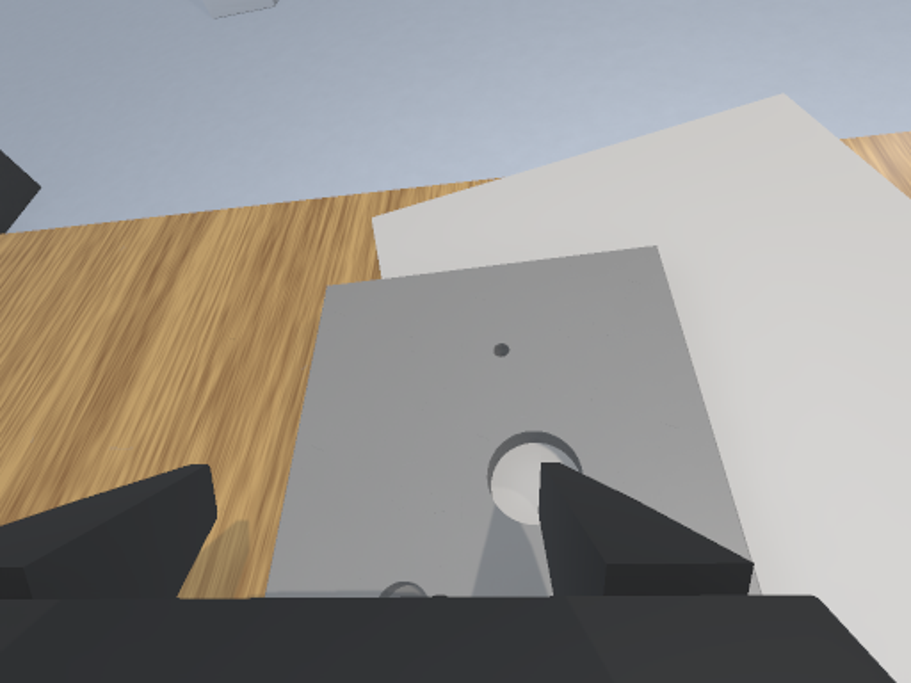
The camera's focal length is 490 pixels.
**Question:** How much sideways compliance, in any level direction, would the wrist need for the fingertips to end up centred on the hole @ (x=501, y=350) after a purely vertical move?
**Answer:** ~0.068 metres

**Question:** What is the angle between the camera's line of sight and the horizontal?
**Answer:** ~55 deg

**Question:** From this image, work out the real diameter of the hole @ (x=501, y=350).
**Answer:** ~0.006 metres

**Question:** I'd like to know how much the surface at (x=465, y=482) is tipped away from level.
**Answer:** ~0 deg

